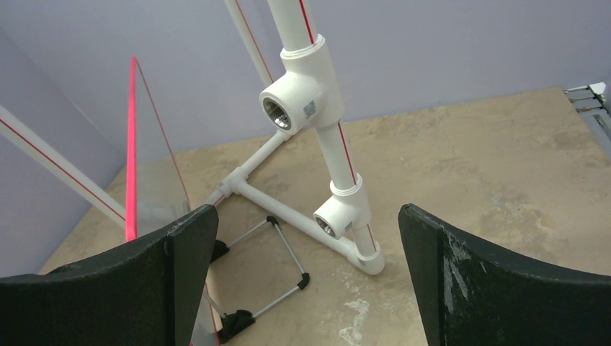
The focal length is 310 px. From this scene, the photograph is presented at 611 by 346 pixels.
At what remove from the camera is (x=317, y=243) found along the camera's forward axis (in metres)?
0.506

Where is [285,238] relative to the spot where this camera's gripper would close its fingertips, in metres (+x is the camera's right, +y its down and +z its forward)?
(-0.042, 0.078, 0.386)

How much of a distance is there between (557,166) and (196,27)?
68.3 centimetres

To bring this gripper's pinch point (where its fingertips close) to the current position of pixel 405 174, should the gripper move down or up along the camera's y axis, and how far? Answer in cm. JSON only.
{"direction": "up", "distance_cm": 3.2}

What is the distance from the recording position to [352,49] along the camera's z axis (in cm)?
59.7

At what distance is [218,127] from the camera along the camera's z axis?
0.807 metres

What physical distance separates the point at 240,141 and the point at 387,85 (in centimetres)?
39.2

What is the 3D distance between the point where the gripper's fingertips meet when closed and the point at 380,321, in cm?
30.1

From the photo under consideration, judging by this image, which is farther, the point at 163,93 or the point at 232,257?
the point at 163,93

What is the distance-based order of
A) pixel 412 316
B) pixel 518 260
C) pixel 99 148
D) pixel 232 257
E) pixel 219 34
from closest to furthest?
1. pixel 518 260
2. pixel 412 316
3. pixel 232 257
4. pixel 219 34
5. pixel 99 148

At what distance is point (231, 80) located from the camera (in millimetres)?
698

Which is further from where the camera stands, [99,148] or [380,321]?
[99,148]

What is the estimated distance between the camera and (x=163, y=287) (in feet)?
0.310

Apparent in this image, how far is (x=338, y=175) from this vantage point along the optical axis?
298mm

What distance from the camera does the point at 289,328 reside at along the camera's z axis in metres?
0.423

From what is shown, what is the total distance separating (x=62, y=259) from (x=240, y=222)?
0.467 m

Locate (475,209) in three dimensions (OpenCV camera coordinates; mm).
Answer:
(239, 47, 454)

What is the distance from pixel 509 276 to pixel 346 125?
25.63 inches

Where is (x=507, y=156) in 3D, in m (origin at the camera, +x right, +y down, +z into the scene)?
(0.316, -0.034, 0.499)

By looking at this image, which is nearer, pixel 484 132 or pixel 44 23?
pixel 484 132

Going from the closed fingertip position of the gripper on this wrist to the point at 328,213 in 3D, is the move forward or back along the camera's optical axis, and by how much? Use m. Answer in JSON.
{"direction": "forward", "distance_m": 0.165}

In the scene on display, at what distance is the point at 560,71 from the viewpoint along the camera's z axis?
0.551m

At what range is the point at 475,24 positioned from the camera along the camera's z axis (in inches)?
20.74

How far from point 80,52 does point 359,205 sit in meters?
0.784

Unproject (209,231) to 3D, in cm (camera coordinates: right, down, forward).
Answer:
(-4.4, 2.3, 13.6)

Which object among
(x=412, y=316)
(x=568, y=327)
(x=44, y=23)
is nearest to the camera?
(x=568, y=327)

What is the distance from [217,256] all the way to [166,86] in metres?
0.446
